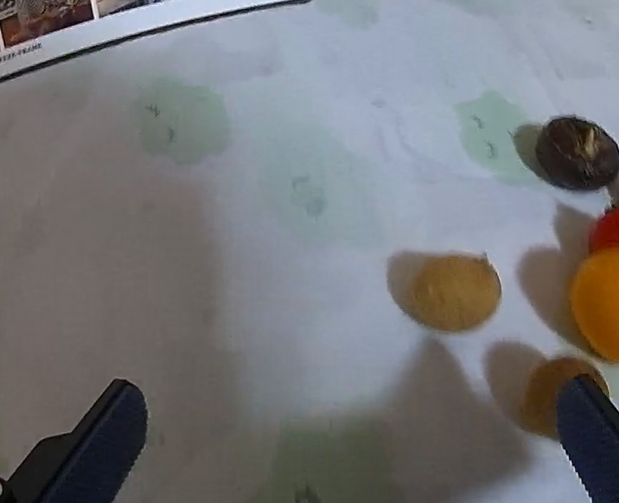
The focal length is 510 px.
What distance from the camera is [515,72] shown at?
0.884 ft

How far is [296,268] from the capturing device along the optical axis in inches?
7.05

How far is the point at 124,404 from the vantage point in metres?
0.103

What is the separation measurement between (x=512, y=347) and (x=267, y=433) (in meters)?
0.083

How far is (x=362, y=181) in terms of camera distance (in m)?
0.208

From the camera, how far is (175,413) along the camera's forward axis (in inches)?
5.67

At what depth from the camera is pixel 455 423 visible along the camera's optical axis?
0.463 feet

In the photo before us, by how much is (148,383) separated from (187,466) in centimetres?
3.0

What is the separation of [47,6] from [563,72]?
1.066ft

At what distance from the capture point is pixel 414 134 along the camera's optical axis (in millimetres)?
230

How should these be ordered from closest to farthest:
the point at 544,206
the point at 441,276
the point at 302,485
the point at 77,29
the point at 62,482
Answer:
the point at 62,482
the point at 302,485
the point at 441,276
the point at 544,206
the point at 77,29

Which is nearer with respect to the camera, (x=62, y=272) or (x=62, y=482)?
(x=62, y=482)

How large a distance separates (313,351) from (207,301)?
0.040 metres

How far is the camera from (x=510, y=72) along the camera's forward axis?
27.0cm

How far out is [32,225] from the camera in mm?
194

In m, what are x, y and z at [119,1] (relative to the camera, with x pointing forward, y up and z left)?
(0.283, 0.157, 0.124)

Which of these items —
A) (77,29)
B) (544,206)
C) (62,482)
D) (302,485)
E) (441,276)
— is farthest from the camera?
(77,29)

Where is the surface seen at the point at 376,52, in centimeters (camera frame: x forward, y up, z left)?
(28.1, 11.6, -3.8)

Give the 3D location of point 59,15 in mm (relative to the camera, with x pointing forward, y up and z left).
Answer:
(271, 146, 161)

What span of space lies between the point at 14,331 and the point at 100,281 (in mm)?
38

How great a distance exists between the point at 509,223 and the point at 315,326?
0.090 metres

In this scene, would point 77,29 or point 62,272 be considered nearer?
point 62,272

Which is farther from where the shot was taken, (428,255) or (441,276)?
(428,255)
